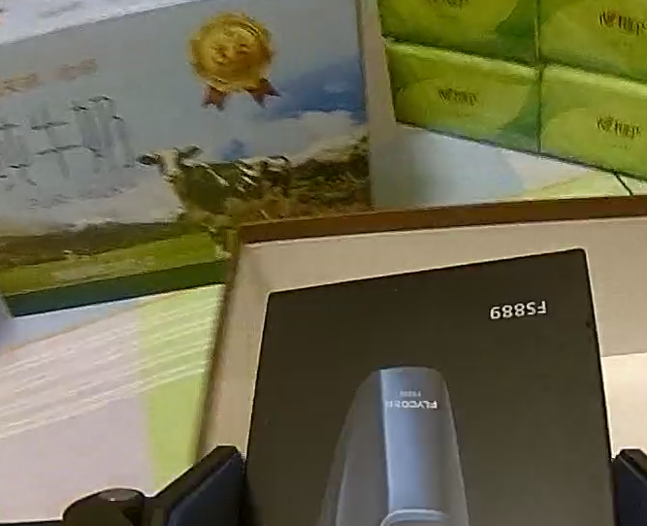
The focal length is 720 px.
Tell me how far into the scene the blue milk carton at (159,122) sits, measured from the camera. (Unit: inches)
Roughly 16.0 inches from the viewpoint.

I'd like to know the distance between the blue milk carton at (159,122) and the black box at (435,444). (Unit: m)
I get 0.323 metres.

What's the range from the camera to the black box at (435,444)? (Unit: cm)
12.7 centimetres or so.

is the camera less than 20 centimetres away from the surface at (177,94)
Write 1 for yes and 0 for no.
0

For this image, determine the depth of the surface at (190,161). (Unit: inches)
Depth: 16.8 inches.

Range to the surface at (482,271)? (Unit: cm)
It's 15.9 centimetres away.

